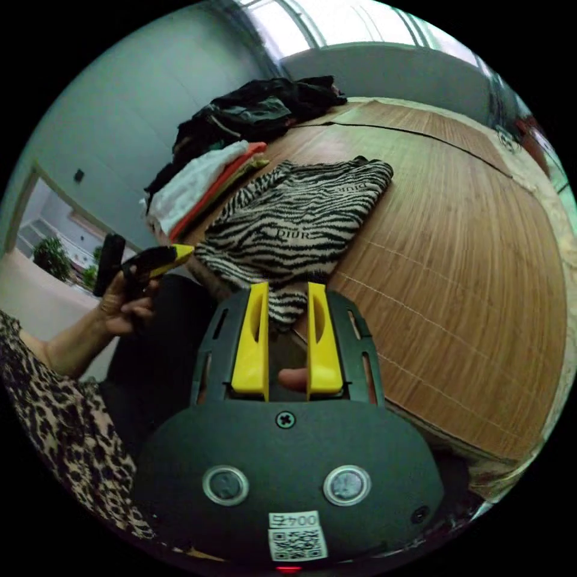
<question>Along the viewing direction, how far away is point (320, 233)? A rough figure will do.</question>
<answer>By my estimate, point (320, 233) is 25 cm from the camera.</answer>
<question>dist point (194, 243) to point (297, 275)? A rough figure will do.</question>
<answer>The actual distance between point (194, 243) and point (297, 275) is close to 37 cm.</answer>
<question>how far away is point (428, 210) from point (283, 345)
A rough figure will do.</question>
<answer>The distance from point (283, 345) to point (428, 210) is 36 cm.</answer>
<question>Depth to point (390, 273), please. A rough figure will do.</question>
<answer>From the lens, point (390, 273) is about 22 cm away.</answer>
<question>Camera distance of point (305, 274)? A rough figure will do.</question>
<answer>Looking through the camera, point (305, 274) is about 23 cm away.</answer>
<question>how much deeper in the frame is point (194, 243) than point (297, 275)
A rough figure will do.</question>
<answer>Subtracting the depth of point (297, 275) from that of point (194, 243) gives 19 cm.</answer>
